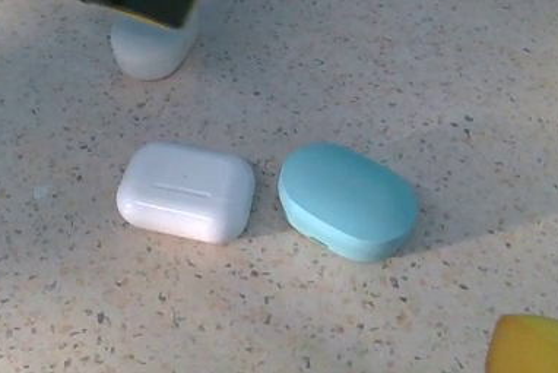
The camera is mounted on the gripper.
Input: Splitting the image down the middle, would the left piece hold more or less of the pale pebble case at x=152, y=50 than the right piece?
Output: more
Input: If the photo were rotated 360 degrees, which side would the white case at x=186, y=192 end up on, left or right?
Output: left
